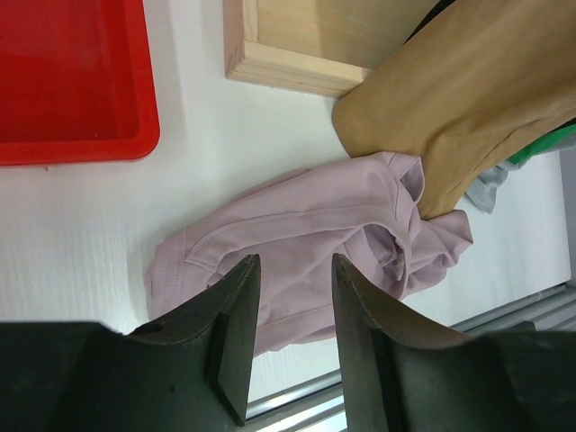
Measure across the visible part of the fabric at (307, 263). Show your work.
Actual size: about 14.4 cm
Opposite edges: (267, 184), (332, 312)
Size in the image = sqrt((332 - 267)^2 + (312 - 184)^2) = 144 px
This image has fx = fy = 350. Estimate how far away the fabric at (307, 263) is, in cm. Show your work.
Distance = focal length * actual size / size in the image = 350 * 14.4 / 144 = 35.0 cm
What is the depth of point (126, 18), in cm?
23.4
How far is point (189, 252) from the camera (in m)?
0.284
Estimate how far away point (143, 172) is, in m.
0.308
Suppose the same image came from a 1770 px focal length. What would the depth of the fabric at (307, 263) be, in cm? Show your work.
Distance = focal length * actual size / size in the image = 1770 * 14.4 / 144 = 177.0 cm
